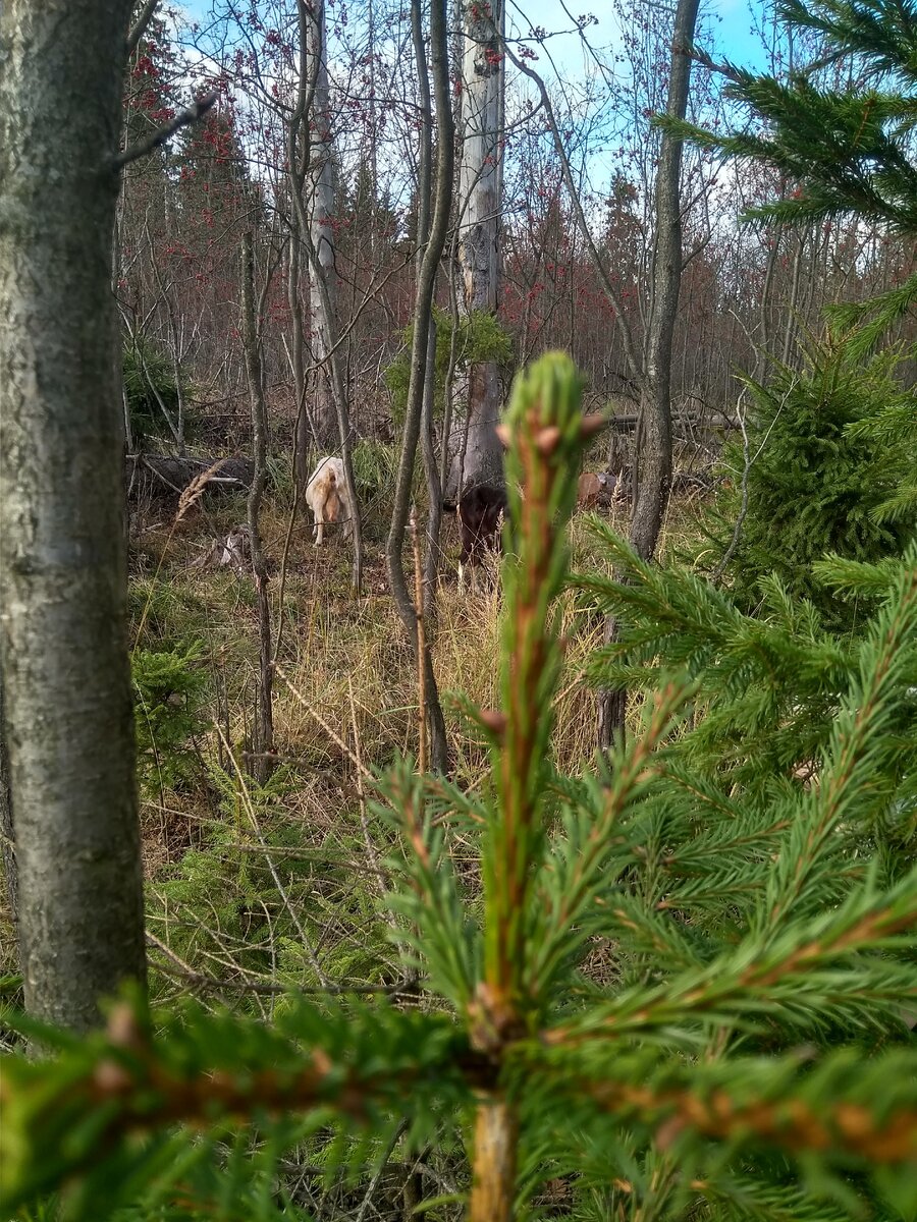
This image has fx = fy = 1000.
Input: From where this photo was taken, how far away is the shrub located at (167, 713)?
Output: 385.2 cm from the camera.
